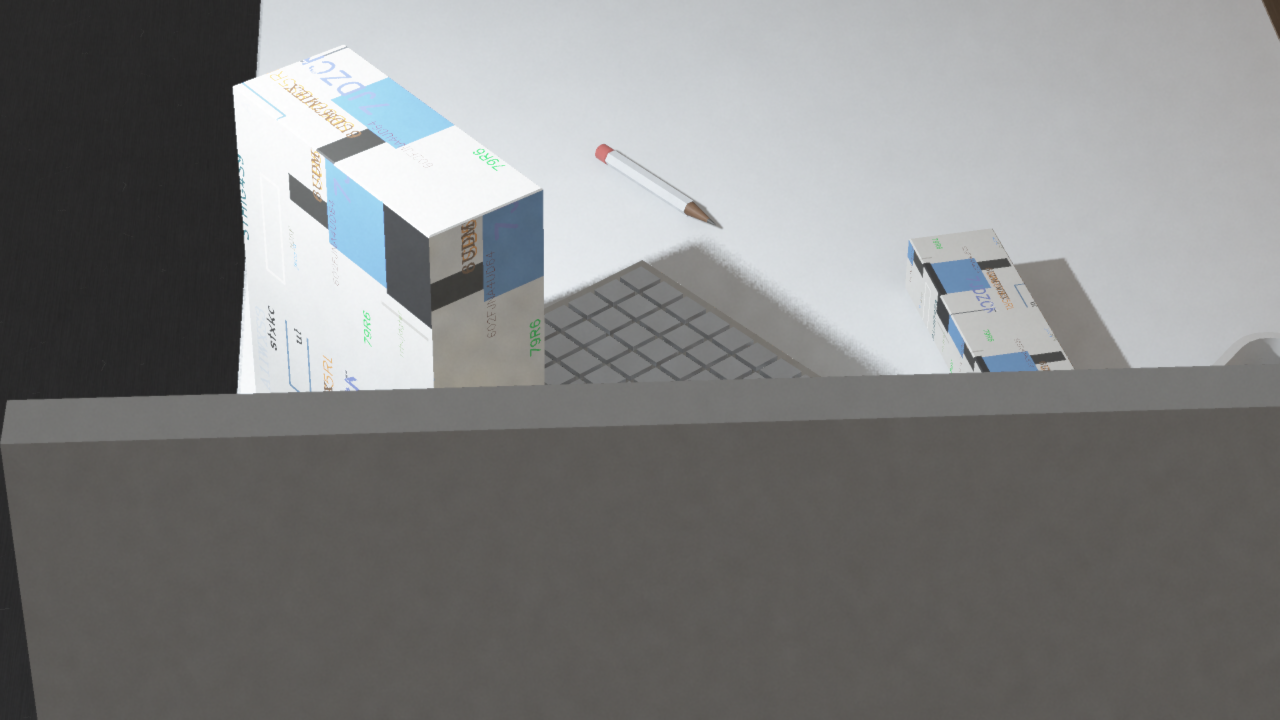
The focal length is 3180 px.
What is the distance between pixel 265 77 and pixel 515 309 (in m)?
0.178

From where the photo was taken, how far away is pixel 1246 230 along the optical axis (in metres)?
1.857

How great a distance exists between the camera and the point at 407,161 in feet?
4.998

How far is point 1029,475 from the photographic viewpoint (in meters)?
0.912

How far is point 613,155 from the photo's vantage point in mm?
1895

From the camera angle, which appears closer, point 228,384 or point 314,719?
point 314,719

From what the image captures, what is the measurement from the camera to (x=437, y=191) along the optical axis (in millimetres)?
1503

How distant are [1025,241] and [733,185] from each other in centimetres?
17.7

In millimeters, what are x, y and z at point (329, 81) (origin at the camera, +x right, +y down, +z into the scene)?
(-154, -138, 1581)

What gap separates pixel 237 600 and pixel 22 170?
263.5 centimetres

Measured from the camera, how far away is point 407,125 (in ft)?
5.083

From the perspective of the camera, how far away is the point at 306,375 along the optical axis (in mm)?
1633

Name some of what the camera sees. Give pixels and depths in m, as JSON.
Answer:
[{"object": "pencil", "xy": [650, 183], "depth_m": 1.874}]

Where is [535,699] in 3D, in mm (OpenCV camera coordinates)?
(-31, 101, 951)

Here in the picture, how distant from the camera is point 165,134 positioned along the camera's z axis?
3543 mm

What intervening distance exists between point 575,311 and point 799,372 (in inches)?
5.29

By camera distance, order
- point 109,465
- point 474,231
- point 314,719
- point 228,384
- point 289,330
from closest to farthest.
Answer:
point 109,465 < point 314,719 < point 474,231 < point 289,330 < point 228,384

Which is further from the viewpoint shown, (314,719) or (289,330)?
(289,330)
